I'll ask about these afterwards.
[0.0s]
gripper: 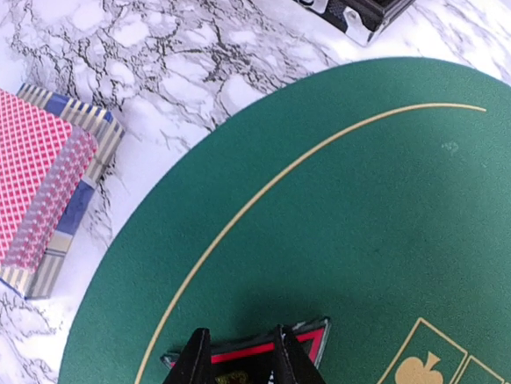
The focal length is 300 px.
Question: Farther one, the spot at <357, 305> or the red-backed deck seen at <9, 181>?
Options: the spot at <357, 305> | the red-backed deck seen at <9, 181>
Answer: the spot at <357, 305>

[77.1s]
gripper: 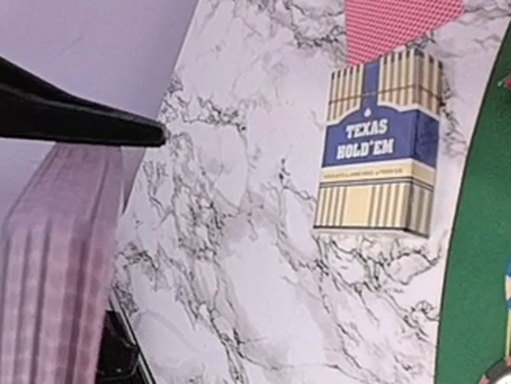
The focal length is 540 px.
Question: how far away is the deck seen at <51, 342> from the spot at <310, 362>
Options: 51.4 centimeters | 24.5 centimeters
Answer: 24.5 centimeters

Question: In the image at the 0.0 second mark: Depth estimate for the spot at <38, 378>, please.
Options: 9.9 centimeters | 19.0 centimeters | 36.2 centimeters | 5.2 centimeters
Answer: 9.9 centimeters

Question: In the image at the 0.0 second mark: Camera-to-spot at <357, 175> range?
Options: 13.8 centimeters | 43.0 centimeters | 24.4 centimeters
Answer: 13.8 centimeters

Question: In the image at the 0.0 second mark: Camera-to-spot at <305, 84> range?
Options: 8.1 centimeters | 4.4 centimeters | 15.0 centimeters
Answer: 15.0 centimeters

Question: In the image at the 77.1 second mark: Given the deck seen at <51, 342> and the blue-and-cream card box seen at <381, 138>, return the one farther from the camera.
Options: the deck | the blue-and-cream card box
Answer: the blue-and-cream card box

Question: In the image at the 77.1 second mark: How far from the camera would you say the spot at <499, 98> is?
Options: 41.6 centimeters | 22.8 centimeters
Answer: 22.8 centimeters

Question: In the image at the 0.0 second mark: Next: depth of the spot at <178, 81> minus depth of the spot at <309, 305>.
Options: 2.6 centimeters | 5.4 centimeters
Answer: 2.6 centimeters

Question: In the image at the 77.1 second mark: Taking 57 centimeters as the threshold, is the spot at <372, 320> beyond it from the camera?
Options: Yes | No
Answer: No

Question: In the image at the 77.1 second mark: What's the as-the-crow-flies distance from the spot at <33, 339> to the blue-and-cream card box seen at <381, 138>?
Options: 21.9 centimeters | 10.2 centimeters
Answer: 21.9 centimeters

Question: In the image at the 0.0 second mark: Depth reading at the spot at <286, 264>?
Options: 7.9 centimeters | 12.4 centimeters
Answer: 12.4 centimeters

